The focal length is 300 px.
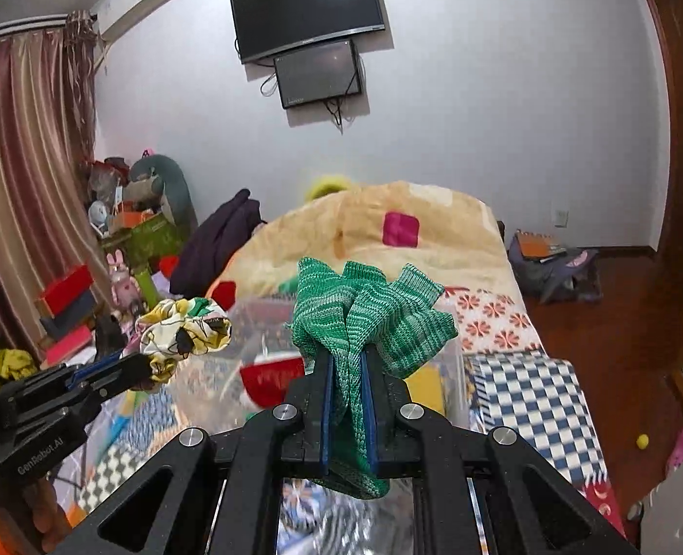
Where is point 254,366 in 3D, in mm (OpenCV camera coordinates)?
(-87, 89, 283)

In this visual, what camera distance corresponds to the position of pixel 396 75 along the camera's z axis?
117.6 cm

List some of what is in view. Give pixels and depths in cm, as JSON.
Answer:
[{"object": "green knitted cloth", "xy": [371, 309], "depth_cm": 12.4}]

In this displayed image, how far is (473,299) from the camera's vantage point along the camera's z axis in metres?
0.513

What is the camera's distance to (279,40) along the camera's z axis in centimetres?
109.3

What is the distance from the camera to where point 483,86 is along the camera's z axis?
1.107 meters

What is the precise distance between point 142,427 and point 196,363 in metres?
0.125

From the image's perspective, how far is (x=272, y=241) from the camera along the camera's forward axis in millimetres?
810

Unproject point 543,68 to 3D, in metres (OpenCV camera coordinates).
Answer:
(0.997, -1.036, 0.960)

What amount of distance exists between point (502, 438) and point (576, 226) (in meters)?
1.859

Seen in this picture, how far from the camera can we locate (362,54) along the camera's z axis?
1145 millimetres

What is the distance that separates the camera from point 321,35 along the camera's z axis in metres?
1.059

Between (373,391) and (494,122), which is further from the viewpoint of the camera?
(494,122)

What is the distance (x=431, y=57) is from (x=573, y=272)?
46.46 inches

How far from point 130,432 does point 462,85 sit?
1.630 m

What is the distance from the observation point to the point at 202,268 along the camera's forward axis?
0.831 meters

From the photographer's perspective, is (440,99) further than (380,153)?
No

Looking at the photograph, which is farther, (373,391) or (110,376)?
(110,376)
